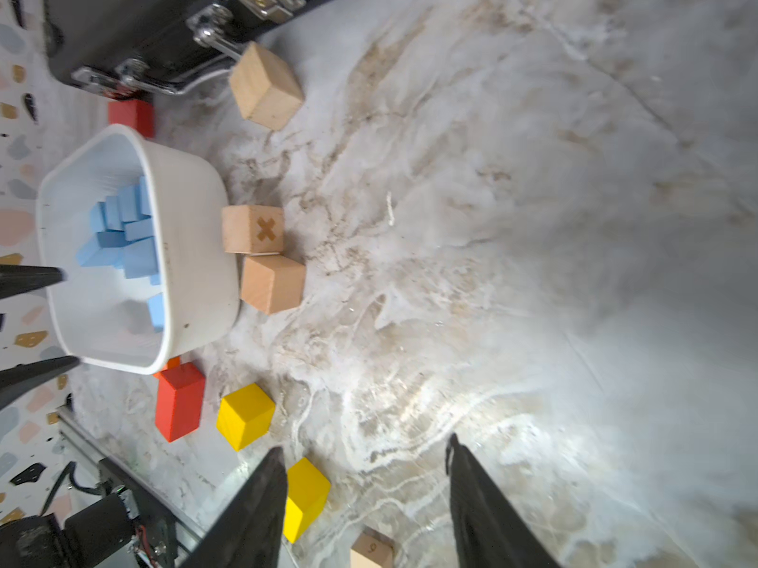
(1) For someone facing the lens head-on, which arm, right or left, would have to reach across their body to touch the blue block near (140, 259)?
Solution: left
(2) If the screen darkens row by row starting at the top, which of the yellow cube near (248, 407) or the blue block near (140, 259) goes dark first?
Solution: the blue block
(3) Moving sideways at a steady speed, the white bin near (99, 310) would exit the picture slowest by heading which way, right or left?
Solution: right
